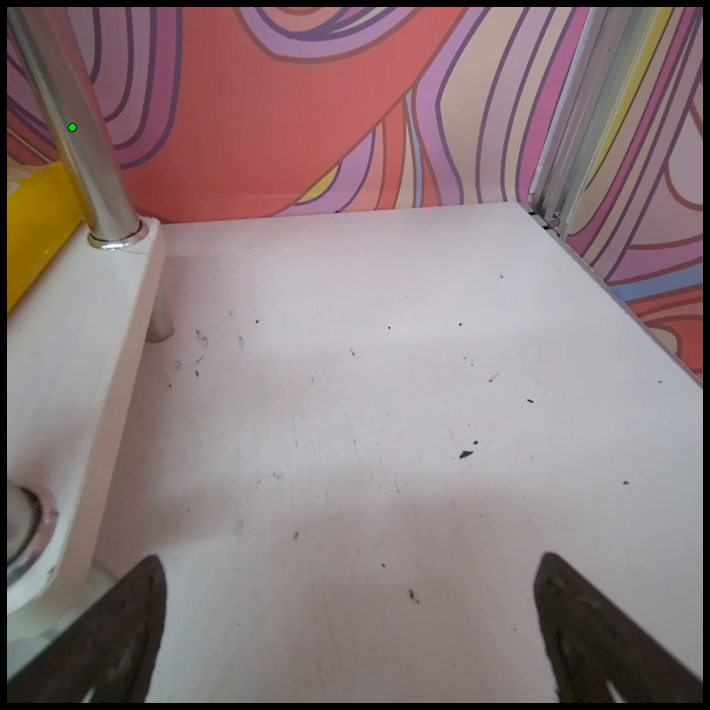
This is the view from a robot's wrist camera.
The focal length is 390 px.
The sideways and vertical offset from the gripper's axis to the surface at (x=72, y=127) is 13 centimetres to the left and 10 centimetres up.
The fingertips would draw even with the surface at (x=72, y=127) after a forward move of 15 centimetres.
